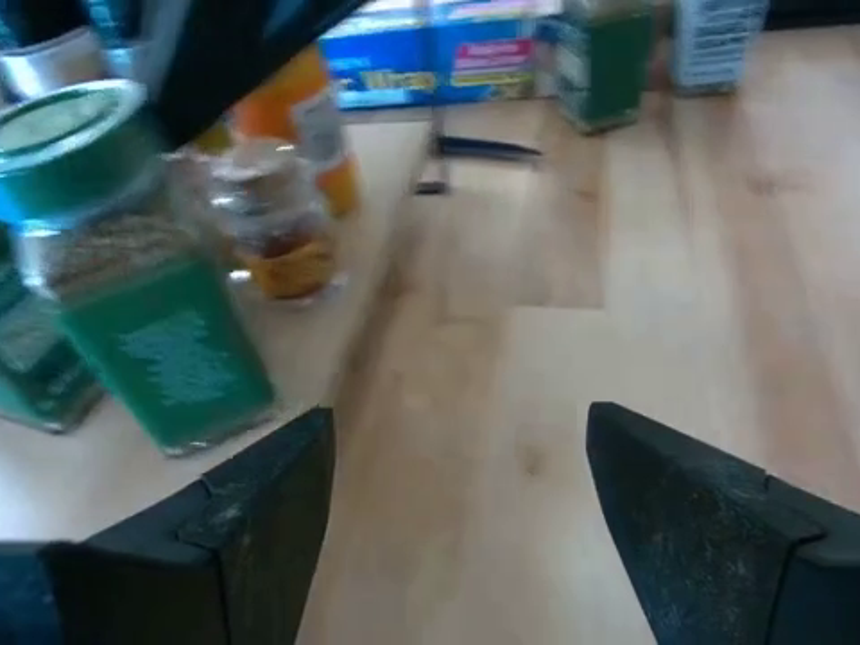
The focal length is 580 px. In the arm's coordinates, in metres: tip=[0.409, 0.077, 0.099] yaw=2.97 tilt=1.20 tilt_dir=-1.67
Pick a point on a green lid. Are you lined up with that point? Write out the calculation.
Green lid: pixel (56, 154)
Spot straight below the gripper: (500, 641)
Offset right in the image ≈ -0.078 m
Offset up in the image ≈ 0.045 m
Image right, in the arm's axes = (cos(yaw), sin(yaw)) = (cos(2.97), sin(2.97)) = (-0.985, 0.171)
Image up, in the arm's axes = (-sin(yaw), cos(yaw)) = (-0.171, -0.985)
Move = offset right * image right + offset up * image up = -0.078 * (-0.985, 0.171) + 0.045 * (-0.171, -0.985) = (0.069, -0.058) m
Goal = tip + move = (0.409, 0.077) + (0.069, -0.058) = (0.478, 0.019) m
Length of the move = sqrt(0.069^2 + (-0.058)^2) = 0.090 m
Lined up (within 0.02 m)? 0.090 >= 0.02, so no
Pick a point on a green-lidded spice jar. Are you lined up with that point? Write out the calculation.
Green-lidded spice jar: pixel (606, 34)
Spot straight below the gripper: (500, 641)
Offset right in the image ≈ 0.101 m
Offset up in the image ≈ 0.301 m
Image right, in the arm's axes = (cos(yaw), sin(yaw)) = (cos(2.97), sin(2.97)) = (-0.985, 0.171)
Image up, in the arm's axes = (-sin(yaw), cos(yaw)) = (-0.171, -0.985)
Move = offset right * image right + offset up * image up = 0.101 * (-0.985, 0.171) + 0.301 * (-0.171, -0.985) = (-0.151, -0.279) m
Goal = tip + move = (0.409, 0.077) + (-0.151, -0.279) = (0.258, -0.202) m
Length of the move = sqrt((-0.151)^2 + (-0.279)^2) = 0.317 m
Lined up (within 0.02 m)? 0.317 >= 0.02, so no
